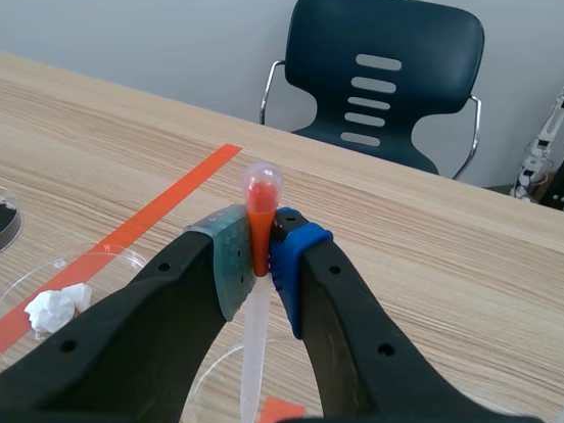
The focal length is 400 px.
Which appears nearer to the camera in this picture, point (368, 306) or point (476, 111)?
point (368, 306)

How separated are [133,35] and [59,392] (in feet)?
3.434

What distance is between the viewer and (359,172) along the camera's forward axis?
0.407 metres

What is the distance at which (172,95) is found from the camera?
1.056 m

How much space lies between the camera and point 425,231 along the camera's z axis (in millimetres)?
341

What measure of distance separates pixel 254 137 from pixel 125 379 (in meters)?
0.391

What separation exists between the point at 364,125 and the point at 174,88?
0.505 meters

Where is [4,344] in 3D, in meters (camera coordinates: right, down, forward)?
(-0.152, 0.073, 0.223)

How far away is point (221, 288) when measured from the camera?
10.2cm

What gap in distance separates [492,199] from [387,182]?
0.354ft

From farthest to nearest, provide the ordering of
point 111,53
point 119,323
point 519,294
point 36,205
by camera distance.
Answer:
point 111,53 > point 36,205 > point 519,294 > point 119,323

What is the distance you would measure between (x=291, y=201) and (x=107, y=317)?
0.945 ft

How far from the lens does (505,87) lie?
4.303 feet

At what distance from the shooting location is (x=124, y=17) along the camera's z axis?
3.031ft

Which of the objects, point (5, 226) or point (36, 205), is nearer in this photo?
point (5, 226)

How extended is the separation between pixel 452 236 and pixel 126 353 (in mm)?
319

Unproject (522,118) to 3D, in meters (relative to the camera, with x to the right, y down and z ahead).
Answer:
(0.873, -0.340, 1.402)

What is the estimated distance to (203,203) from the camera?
34.1 centimetres

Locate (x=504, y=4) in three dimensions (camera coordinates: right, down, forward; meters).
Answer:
(0.650, -0.607, 1.131)

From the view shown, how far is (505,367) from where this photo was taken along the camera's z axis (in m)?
0.240

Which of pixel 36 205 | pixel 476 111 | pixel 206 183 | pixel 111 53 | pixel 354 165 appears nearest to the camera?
pixel 36 205

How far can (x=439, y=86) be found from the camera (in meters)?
0.909

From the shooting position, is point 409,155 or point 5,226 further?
point 409,155
